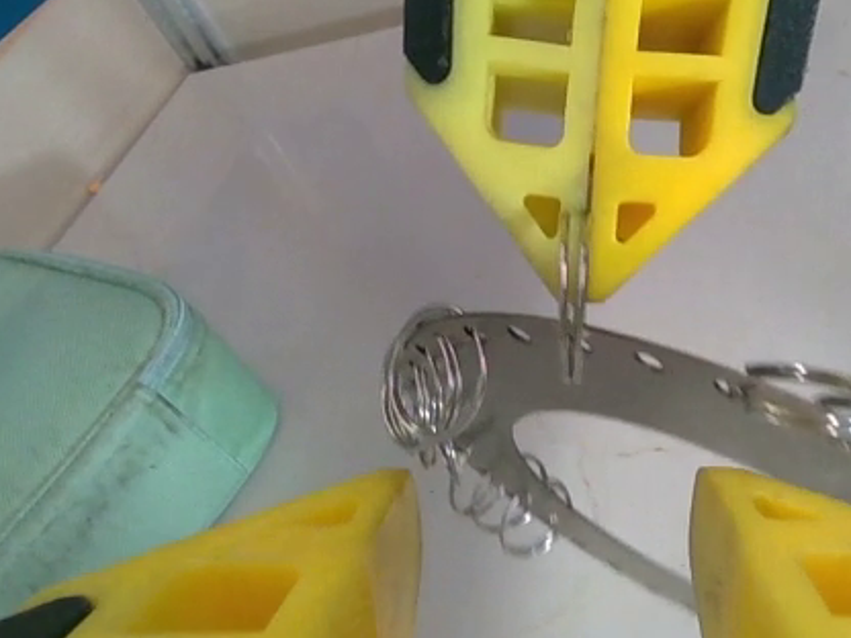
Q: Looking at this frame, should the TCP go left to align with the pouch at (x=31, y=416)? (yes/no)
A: yes
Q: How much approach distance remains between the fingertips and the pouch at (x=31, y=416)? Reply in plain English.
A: Something like 20.9 centimetres.
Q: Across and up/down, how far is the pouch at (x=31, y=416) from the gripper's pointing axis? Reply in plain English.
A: Move 23.0 centimetres to the left and 16.3 centimetres down.
